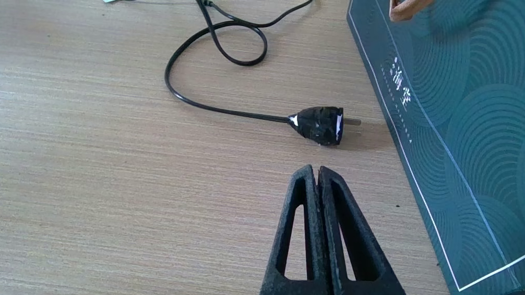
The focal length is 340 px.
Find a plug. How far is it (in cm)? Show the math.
Pixel: (318, 123)
Edge pixels: (323, 107), (325, 145)
Span in pixels = √((325 - 323)² + (145 - 107)²) = 38 px
Physical span ≈ 3.1 cm
Distance from the camera = focal length · physical span / span in pixels = 340 · 3.1 / 38 = 27.7 cm
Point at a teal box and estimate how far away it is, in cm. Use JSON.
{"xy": [493, 72], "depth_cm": 16.9}
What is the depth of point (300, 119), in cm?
27.0
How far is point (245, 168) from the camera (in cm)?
26.9
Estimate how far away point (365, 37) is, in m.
0.320
